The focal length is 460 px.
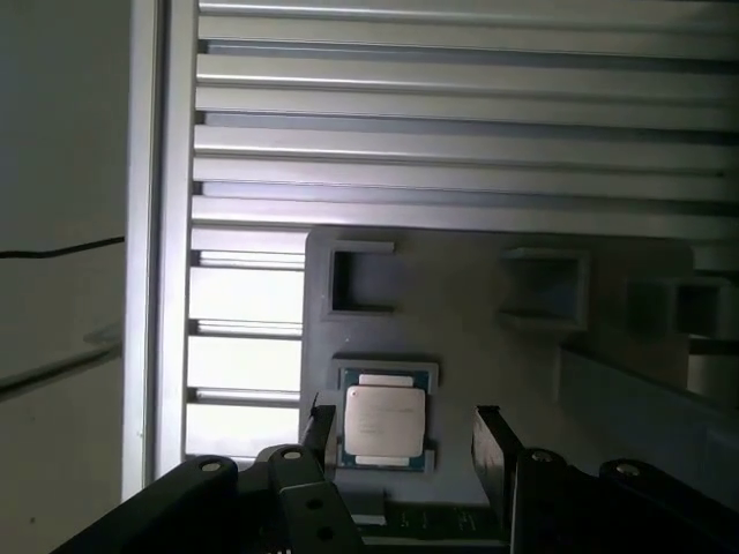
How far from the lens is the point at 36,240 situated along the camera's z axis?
1.07m

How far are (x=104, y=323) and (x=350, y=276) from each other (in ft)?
3.42

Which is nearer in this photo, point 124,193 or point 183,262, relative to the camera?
point 183,262

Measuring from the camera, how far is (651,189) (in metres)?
0.26

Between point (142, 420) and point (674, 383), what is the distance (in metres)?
0.30

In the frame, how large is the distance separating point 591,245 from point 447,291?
0.280 feet

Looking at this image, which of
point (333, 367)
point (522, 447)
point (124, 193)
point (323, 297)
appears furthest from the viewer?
point (124, 193)

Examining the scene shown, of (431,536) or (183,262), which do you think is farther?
(183,262)

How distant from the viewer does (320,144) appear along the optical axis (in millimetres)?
256

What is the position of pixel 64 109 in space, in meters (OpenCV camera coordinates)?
(-0.721, -0.408, 1.061)

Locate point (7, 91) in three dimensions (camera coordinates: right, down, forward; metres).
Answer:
(-0.852, -0.448, 1.060)

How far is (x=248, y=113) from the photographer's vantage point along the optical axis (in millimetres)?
256

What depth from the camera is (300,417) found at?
10.14 inches

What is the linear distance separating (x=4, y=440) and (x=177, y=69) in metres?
1.26

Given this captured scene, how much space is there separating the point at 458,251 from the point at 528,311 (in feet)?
0.17

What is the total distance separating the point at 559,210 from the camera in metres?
0.26

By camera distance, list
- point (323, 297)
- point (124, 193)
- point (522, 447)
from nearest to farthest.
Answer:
point (522, 447), point (323, 297), point (124, 193)

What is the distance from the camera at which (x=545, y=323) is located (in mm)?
214

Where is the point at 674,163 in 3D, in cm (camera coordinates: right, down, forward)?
(17.2, -6.7, 25.5)

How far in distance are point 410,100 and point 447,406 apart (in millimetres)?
173

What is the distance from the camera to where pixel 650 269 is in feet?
0.83

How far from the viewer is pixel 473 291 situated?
0.25 m
